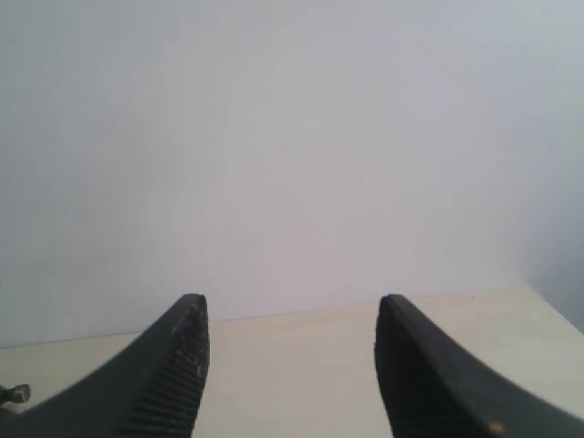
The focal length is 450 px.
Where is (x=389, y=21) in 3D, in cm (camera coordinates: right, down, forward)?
(12.5, -22.8, 57.6)

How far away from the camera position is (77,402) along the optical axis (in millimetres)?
69

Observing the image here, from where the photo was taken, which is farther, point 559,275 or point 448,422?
point 559,275

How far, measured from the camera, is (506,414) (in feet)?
0.219

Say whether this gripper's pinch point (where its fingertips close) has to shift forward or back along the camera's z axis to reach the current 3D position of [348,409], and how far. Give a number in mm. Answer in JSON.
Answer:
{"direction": "forward", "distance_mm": 442}

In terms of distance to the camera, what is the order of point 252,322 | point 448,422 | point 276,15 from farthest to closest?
point 252,322
point 276,15
point 448,422

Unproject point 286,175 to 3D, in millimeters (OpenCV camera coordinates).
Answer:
(-6, -38, 666)

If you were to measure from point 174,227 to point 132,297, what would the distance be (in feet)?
0.492

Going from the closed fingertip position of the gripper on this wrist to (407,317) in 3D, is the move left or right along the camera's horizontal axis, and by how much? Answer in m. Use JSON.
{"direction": "right", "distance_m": 0.025}

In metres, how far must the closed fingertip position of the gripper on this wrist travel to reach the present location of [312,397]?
0.516

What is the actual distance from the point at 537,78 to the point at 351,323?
1.468 feet

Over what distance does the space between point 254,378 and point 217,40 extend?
1.501ft

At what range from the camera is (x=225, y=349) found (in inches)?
27.45

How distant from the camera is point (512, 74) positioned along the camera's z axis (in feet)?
2.020

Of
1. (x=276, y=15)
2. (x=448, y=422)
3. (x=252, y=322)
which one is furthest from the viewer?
(x=252, y=322)

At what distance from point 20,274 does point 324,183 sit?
49.2 cm

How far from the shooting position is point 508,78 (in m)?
0.618

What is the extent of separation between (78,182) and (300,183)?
0.323 m

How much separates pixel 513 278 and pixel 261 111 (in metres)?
0.507

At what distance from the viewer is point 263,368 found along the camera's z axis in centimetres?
64.8

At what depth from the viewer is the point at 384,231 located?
71.4cm

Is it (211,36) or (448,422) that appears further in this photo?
(211,36)

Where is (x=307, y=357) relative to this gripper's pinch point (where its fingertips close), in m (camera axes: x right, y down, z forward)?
(0.022, 0.195, 0.540)

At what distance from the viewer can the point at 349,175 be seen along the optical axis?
67.0cm

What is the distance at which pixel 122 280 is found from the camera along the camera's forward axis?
2.390 feet

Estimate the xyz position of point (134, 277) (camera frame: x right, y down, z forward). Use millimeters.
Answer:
(-252, 124, 729)
